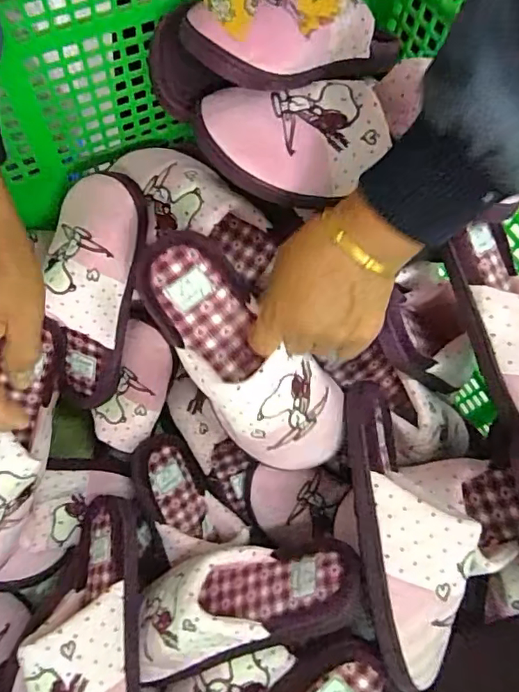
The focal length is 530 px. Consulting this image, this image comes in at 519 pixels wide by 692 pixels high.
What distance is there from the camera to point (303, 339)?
0.384 m

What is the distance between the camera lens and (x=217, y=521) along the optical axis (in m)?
0.593

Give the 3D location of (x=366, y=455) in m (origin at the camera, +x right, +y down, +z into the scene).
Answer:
(0.089, 0.091, 0.457)

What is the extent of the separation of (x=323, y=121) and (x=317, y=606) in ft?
1.248

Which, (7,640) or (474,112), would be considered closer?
(474,112)

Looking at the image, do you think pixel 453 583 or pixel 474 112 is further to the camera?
pixel 453 583

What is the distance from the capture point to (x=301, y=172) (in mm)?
404

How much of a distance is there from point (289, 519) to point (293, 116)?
16.49 inches

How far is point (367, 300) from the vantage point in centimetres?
36.2

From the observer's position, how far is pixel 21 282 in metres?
0.323

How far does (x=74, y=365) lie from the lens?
1.825 feet

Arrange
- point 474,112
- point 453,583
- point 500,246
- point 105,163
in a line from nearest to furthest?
point 474,112 < point 453,583 < point 500,246 < point 105,163

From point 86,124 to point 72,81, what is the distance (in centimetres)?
5.3

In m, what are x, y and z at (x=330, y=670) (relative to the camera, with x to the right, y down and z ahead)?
(0.056, 0.262, 0.450)

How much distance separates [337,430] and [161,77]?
0.330 metres

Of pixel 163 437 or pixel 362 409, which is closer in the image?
pixel 362 409

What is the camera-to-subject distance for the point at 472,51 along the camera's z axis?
0.270m

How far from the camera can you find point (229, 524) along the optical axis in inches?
22.99

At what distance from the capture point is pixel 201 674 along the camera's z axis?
1.550 ft

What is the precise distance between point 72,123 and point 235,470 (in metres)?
0.413

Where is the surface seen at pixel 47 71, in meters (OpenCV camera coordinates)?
(-0.181, -0.235, 0.430)

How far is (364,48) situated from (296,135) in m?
0.114

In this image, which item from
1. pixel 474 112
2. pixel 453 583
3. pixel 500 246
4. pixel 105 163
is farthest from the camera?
pixel 105 163
